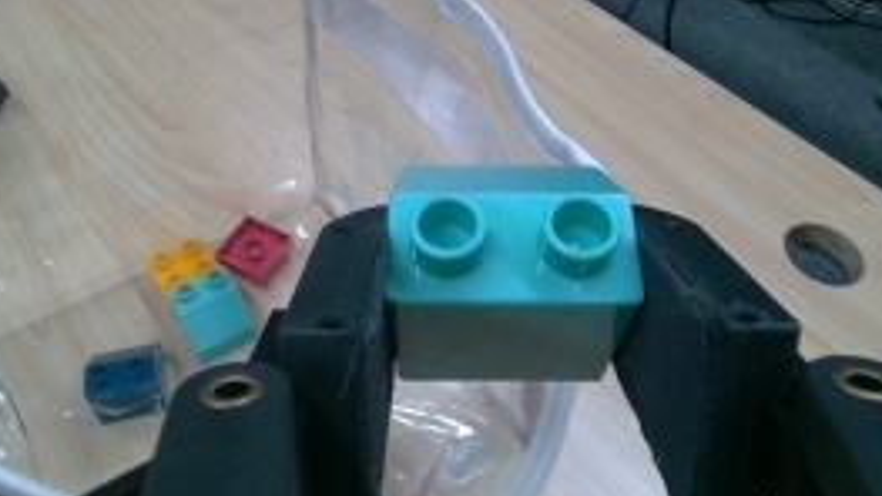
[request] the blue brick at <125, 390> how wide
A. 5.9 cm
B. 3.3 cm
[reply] B
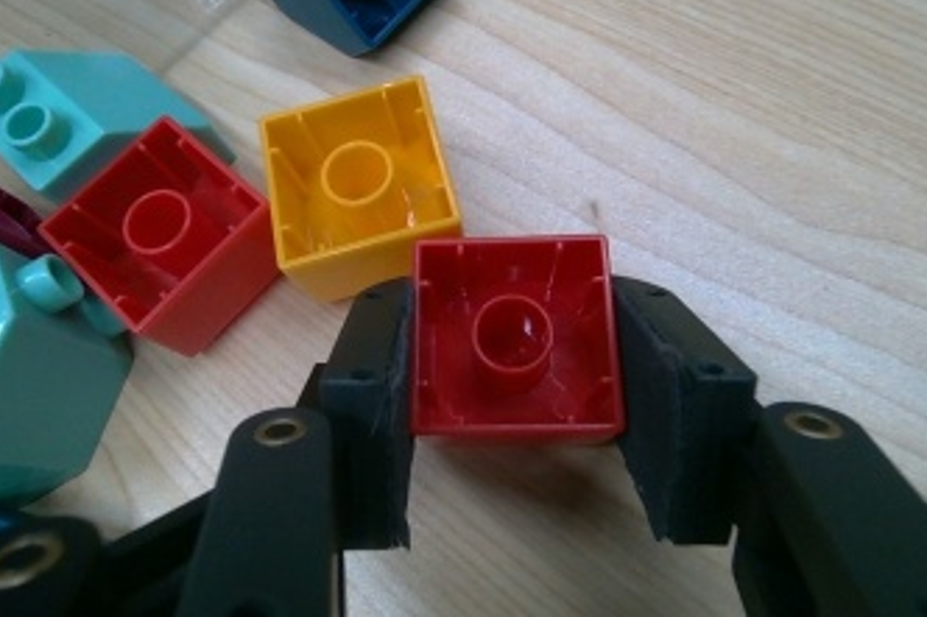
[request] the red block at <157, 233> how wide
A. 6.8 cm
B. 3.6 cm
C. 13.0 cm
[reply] B
